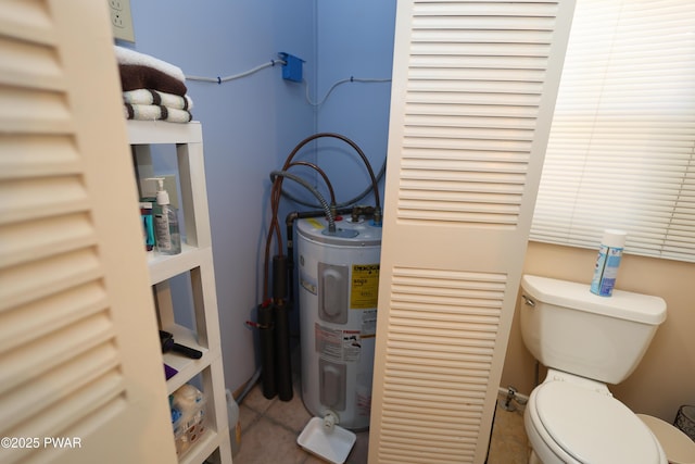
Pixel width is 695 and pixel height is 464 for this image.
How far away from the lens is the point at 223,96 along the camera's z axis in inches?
50.7

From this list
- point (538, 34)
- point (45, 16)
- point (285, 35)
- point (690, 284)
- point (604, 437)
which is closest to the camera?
point (45, 16)

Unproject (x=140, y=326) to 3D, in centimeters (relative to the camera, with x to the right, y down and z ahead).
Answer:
(-23, 11, 36)

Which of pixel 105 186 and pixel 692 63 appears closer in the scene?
pixel 105 186

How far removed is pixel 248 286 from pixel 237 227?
0.31m

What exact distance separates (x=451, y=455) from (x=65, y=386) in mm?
1285

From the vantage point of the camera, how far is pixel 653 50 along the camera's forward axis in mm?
1112

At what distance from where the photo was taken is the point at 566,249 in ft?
4.52

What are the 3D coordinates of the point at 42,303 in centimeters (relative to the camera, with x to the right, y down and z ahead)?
(-27, 6, 29)

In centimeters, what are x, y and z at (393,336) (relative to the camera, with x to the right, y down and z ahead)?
(15, 35, 109)

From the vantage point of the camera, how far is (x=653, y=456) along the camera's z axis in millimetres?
918

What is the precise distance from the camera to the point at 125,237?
336 mm

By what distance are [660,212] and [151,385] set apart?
1638mm

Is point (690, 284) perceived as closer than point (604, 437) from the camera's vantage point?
No

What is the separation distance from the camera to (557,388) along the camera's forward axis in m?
1.18

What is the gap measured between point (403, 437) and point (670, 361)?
3.63 ft

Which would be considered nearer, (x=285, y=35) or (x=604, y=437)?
(x=604, y=437)

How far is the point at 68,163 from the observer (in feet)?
0.93

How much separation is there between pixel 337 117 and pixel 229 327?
121 centimetres

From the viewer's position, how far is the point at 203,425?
1.01m

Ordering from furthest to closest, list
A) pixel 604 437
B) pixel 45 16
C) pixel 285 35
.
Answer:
1. pixel 285 35
2. pixel 604 437
3. pixel 45 16

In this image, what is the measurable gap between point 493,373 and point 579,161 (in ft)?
2.93

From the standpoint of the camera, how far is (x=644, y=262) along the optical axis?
1.27m
